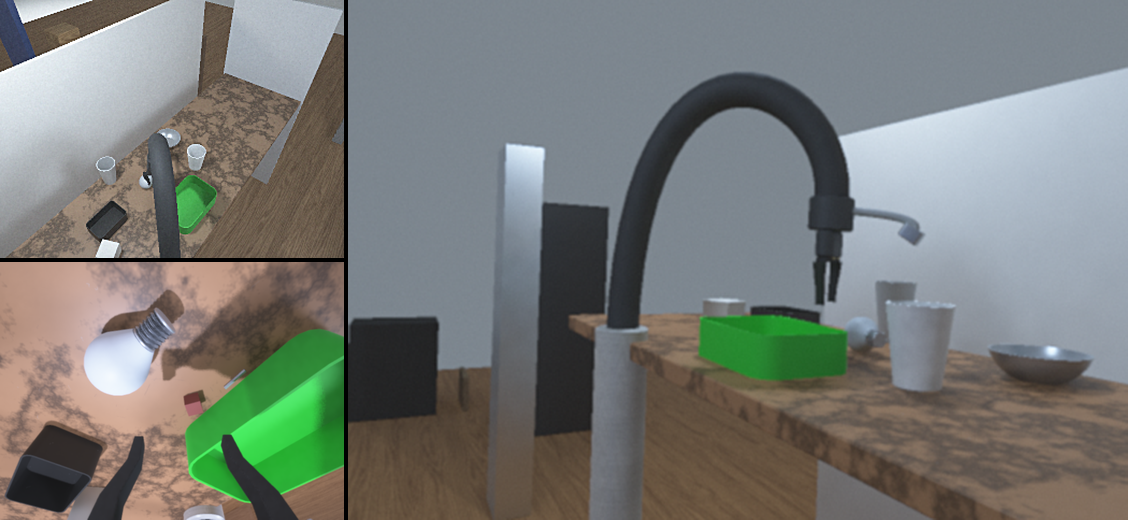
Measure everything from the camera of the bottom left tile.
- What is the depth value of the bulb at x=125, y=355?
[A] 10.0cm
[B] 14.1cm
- B
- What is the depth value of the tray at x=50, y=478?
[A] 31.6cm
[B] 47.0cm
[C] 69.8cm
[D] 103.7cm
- A
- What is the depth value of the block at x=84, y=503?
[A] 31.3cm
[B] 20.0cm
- A
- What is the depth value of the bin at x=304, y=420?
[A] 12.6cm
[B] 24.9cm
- B
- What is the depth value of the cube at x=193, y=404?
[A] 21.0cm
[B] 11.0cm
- A
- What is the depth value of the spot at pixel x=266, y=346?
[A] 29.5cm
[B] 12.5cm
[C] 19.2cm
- C
